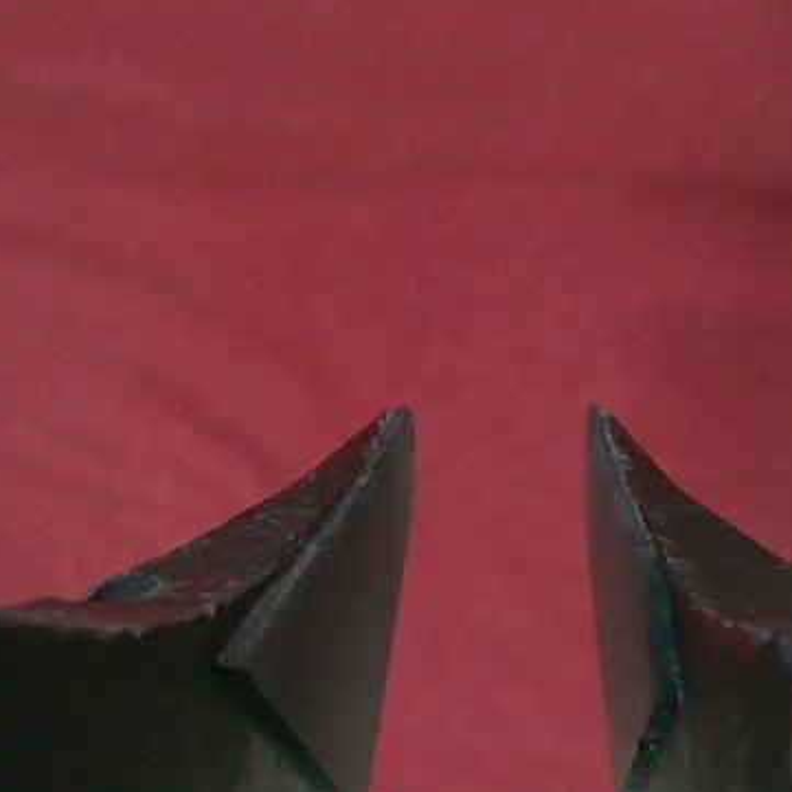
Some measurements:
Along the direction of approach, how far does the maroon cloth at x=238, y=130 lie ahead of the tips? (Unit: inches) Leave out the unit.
4.1
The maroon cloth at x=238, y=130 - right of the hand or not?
nope
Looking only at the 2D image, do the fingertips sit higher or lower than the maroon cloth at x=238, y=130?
lower
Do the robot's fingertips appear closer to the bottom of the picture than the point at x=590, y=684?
nope
